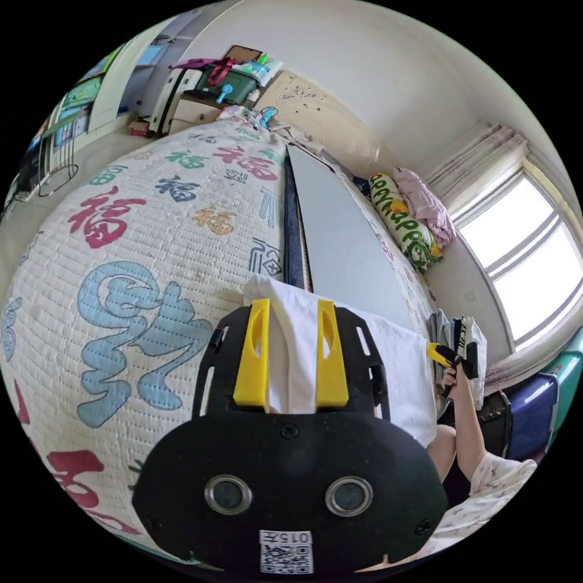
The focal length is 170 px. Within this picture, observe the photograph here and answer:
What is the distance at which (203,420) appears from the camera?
0.154ft

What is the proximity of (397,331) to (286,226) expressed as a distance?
480mm

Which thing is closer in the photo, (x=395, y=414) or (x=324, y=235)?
(x=395, y=414)

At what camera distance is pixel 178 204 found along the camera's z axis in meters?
0.28

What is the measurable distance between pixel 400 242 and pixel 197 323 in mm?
1899

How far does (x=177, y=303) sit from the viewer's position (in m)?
0.21

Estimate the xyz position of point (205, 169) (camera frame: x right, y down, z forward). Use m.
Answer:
(-0.265, -0.383, 0.383)

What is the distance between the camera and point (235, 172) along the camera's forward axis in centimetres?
45.2

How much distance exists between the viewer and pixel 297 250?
407 millimetres

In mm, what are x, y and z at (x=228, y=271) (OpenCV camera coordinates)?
(-116, -47, 286)

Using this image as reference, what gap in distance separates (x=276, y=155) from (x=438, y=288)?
2.24 meters

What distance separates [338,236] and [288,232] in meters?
0.24

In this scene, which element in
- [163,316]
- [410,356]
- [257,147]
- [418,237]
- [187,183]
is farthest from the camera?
[418,237]

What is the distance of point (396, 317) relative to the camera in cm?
56.0

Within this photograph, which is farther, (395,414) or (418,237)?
(418,237)

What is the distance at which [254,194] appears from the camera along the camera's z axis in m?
0.44

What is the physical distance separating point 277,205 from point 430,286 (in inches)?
88.45

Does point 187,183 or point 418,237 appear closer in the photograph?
point 187,183

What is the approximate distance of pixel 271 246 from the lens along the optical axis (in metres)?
0.37

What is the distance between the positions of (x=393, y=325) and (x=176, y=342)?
0.57 meters

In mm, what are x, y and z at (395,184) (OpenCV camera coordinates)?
(1298, -1474, 1712)

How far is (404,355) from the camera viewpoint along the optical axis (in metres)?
0.47

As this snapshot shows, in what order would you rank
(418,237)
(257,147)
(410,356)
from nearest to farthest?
(410,356) → (257,147) → (418,237)
